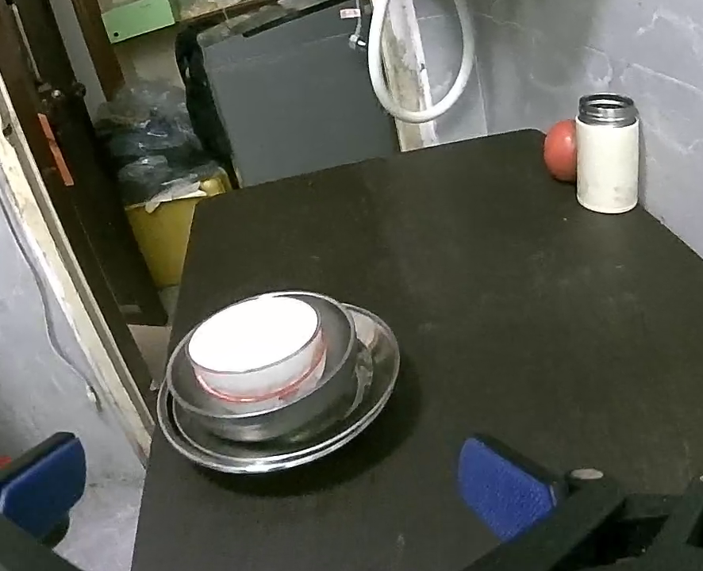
<question>please estimate depth for the red round fruit at [558, 148]
Round it. Reply in plain English.</question>
<answer>The camera is separated from the red round fruit at [558, 148] by 60 centimeters.</answer>
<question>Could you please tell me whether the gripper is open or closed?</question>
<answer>The gripper is open.</answer>
<question>What's the depth to the desk at [543, 302]? Round it. Reply in plain English.</question>
<answer>The estimated depth of the desk at [543, 302] from the camera is 46 centimeters.</answer>
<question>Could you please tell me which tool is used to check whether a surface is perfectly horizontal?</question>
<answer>A spirit level</answer>
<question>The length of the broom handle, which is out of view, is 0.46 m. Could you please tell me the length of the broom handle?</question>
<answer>0.46 m</answer>
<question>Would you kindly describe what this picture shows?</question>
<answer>An open gripper with blue pads is over a dark table that holds a stack of metal dishes with a white bowl on top, a cream-coloured flask without a lid and a round red object, with a doorway and a yellow container of plastic bags in the background.</answer>
<question>How much farther than the white flask at [607, 159] is the surface at [5, 311] from the camera? Round it. Reply in plain English.</question>
<answer>Taking the white flask at [607, 159] as the reference, the surface at [5, 311] is farther away by 53 centimeters.</answer>
<question>Distance between the steel plate at [379, 353] and the desk at [543, 302] please
Round it. Reply in plain English.</question>
<answer>The straight-line distance between the steel plate at [379, 353] and the desk at [543, 302] is 15 centimeters.</answer>
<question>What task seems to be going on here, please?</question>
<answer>The gripper seems to be stacking or unstacking dishes on a table.</answer>
